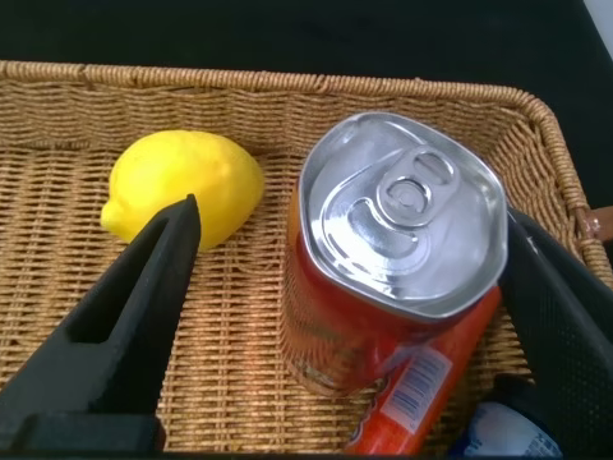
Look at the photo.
[request] Figure out whether the point at <55, 306> or the point at <212, 55> is nearer the camera.
[reply] The point at <55, 306>
[request] Checking: how far is the point at <55, 306> from the point at <503, 146>?
[reply] ~28.8 centimeters
[request] Find the distance between the point at <503, 146> and the camera.
[reply] ~26.6 centimeters
[request] Taking the point at <210, 152> as the closer one, how much farther is the point at <257, 302>?
[reply] ~3.5 centimeters
[request] Find the distance between the point at <257, 302> and the point at <212, 55>.
[reply] ~20.1 centimeters
